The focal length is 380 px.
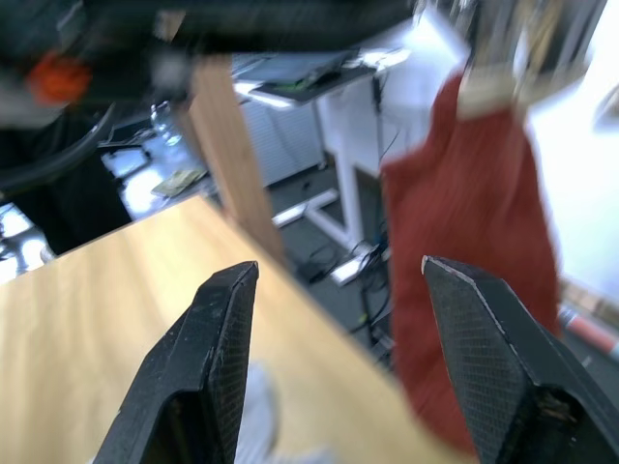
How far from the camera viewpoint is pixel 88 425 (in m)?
0.258

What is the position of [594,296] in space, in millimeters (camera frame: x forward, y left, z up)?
(908, -687, -158)

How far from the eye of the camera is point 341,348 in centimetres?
26.7

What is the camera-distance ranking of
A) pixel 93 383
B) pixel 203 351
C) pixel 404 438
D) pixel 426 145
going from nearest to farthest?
1. pixel 203 351
2. pixel 426 145
3. pixel 404 438
4. pixel 93 383

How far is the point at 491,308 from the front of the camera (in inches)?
2.73

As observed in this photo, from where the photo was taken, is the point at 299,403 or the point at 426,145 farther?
the point at 299,403

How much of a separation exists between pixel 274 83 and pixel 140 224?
68.5 centimetres

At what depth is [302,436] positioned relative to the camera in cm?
21.6

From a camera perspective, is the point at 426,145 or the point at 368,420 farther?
the point at 368,420

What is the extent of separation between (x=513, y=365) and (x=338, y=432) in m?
0.182

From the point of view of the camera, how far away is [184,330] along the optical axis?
0.068m

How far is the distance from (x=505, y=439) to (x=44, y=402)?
330 mm

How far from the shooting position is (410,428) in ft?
0.701

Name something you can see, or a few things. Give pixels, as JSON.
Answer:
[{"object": "hanging red sock", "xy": [464, 251]}]

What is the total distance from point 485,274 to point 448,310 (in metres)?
0.013

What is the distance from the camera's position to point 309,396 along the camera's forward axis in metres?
0.237

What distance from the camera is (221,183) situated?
0.397 meters

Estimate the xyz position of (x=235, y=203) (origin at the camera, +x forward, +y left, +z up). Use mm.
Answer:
(410, 79, 29)
